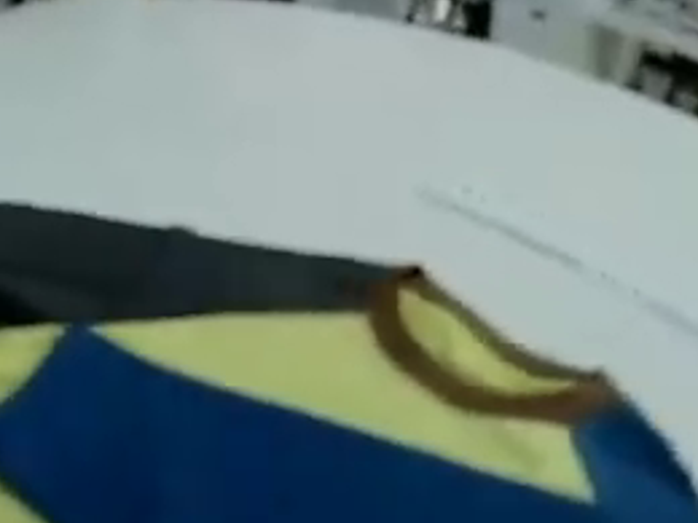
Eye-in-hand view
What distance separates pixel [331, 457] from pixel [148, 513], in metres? 0.074
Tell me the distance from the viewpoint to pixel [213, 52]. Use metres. 0.765
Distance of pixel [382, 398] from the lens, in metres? 0.242
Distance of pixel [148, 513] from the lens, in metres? 0.179
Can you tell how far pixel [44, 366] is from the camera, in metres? 0.231
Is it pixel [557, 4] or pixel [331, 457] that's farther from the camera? pixel [557, 4]
